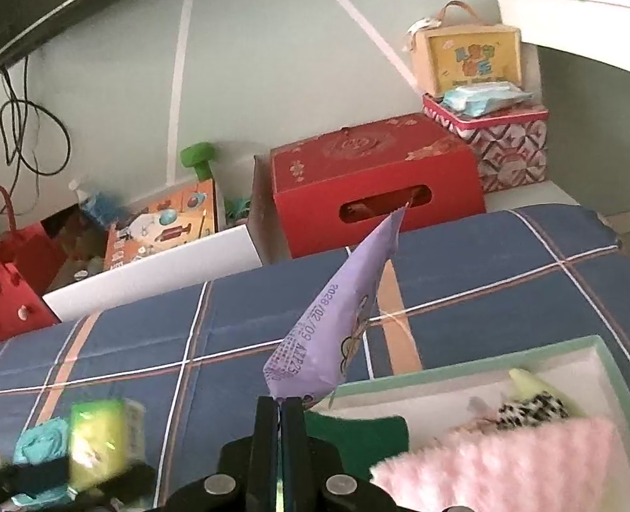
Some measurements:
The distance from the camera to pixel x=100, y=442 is 16.8 centimetres.
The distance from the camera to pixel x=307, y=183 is 59.5 centimetres.
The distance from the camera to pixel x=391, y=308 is 39.6 centimetres.
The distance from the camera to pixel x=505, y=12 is 60.3 centimetres.
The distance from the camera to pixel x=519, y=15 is 56.3 centimetres.
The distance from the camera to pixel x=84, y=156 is 75.3 centimetres.
